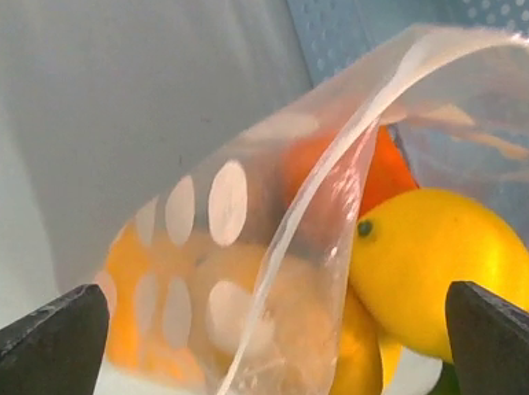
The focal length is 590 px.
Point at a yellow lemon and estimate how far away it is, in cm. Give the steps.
Location: (432, 239)
Edge pixels: (371, 312), (509, 226)
Apparent span = sqrt((509 - 371)^2 + (312 - 226)^2) = 163 px
Actual span: about 6.0 cm
Distance from the camera = focal length * actual span / apparent span = 590 * 6.0 / 163 = 21.7 cm
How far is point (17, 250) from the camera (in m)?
0.322
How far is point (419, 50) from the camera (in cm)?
15.0
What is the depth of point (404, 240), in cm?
21.2
